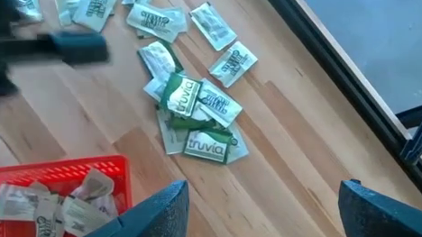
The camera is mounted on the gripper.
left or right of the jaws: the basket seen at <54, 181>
left

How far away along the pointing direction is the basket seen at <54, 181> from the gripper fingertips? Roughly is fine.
0.18 m

